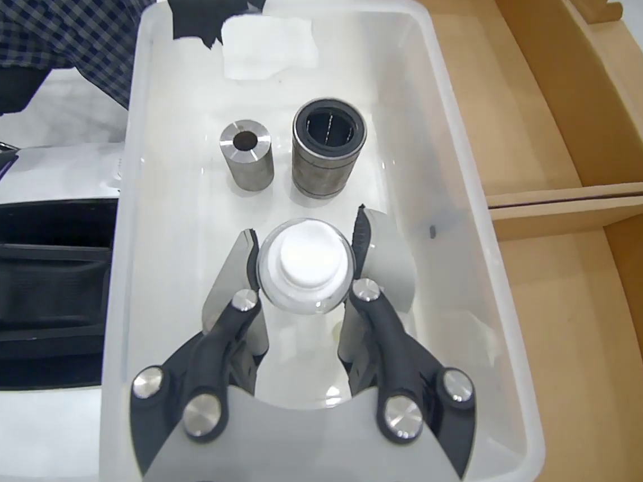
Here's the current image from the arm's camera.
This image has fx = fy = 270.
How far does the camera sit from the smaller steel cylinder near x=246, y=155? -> 20 centimetres
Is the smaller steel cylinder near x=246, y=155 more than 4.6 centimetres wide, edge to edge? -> nope
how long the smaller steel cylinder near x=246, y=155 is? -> 6 centimetres
